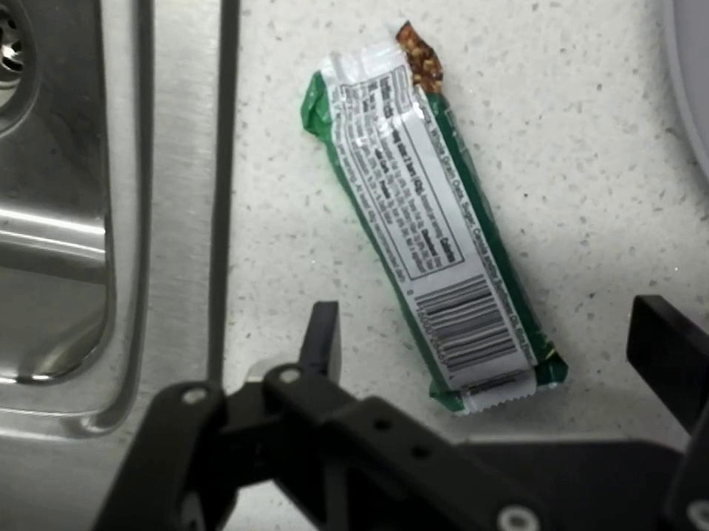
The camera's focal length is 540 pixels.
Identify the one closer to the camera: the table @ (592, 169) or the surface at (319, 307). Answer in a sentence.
Checking the table @ (592, 169) against the surface at (319, 307), the one with less depth is the surface at (319, 307).
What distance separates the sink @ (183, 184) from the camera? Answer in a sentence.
The sink @ (183, 184) lies at roughly 20.2 centimeters from the camera.
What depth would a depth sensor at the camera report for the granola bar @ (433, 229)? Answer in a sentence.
The granola bar @ (433, 229) sits 16.9 centimeters from the camera.
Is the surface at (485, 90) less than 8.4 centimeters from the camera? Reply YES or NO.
NO
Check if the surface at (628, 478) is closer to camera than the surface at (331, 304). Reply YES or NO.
YES
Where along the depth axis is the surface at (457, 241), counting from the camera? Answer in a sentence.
The surface at (457, 241) appears at a camera distance of 16.9 centimeters.
